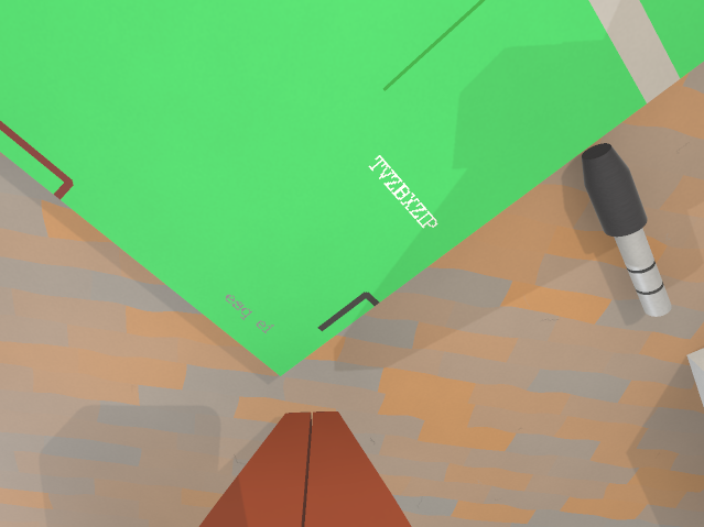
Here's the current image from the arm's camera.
1. How far is point (36, 341) from me, looking through this camera?
A) 131 mm
B) 1330 mm
C) 283 mm
D) 614 mm
A) 131 mm
2. Depth estimate for point (667, 120), please.
A) 75 mm
B) 51 mm
C) 111 mm
D) 35 mm
C) 111 mm
3. Nearer to camera: point (358, 332), or point (667, 459)?
A) point (667, 459)
B) point (358, 332)
B) point (358, 332)
4. Depth ordering question: point (575, 469) in front of the plug at pixel (624, 222) relative to the camera?
A) No
B) Yes
A) No
5. What's the 3D distance the plug at pixel (624, 222) to point (667, 459)?
A) 48 mm
B) 102 mm
C) 23 mm
B) 102 mm
